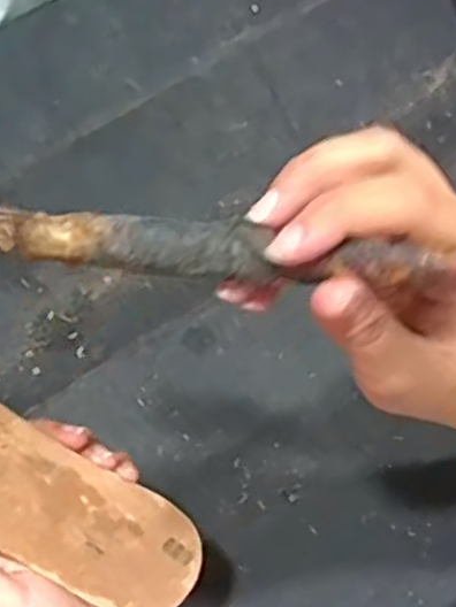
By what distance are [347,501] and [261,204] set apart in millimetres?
267

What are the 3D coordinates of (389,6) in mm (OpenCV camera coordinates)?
(109, -201, 609)

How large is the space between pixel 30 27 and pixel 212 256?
38.2cm

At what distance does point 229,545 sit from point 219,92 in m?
0.294

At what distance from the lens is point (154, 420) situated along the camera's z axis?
1.578 ft

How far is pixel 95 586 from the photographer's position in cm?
33.4

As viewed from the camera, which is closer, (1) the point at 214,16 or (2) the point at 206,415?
(2) the point at 206,415

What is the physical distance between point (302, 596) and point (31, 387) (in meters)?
0.202

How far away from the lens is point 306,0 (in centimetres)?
59.0

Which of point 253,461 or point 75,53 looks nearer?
point 253,461

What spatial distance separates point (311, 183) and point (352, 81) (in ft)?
1.237

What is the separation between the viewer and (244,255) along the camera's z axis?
0.798 ft

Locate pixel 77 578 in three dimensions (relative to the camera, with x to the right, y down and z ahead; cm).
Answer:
(-6.1, 11.1, 32.9)

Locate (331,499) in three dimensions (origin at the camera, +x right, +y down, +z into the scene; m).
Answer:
(0.057, 0.110, 0.468)

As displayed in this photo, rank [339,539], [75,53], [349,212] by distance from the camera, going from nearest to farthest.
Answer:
[349,212]
[339,539]
[75,53]

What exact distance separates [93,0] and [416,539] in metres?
0.399

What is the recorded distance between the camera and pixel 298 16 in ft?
1.929

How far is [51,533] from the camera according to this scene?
32.4cm

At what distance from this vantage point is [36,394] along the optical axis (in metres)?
0.497

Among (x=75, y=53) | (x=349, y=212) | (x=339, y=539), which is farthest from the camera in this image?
(x=75, y=53)

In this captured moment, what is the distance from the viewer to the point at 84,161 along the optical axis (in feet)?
1.771

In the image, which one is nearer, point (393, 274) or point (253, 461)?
point (393, 274)

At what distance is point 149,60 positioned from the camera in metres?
0.567
